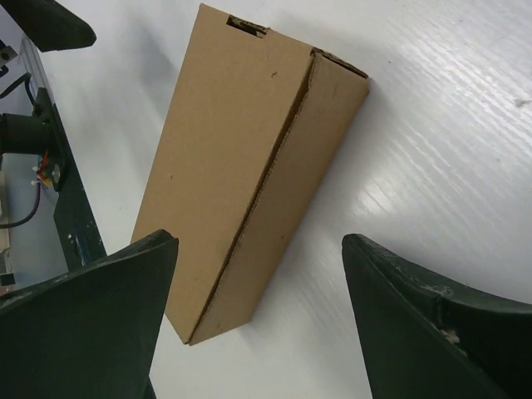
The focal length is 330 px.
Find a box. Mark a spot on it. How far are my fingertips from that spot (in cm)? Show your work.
Where the fingertips would meet: pixel (258, 238), depth ~ 14.9 cm
Box: pixel (264, 104), depth ~ 15.2 cm
Ahead = object depth - fingertip depth = 15.2 - 14.9 = 0.3 cm
Right of the fingertips ~ 0.3 cm
Down from the fingertips ~ -6.2 cm
Total distance = sqrt(ahead**2 + right**2 + down**2) = sqrt(0.3**2 + 0.3**2 + (-6.2)**2) = 6.2 cm
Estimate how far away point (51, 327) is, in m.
0.06
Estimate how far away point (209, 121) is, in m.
0.18
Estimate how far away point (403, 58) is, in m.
0.15
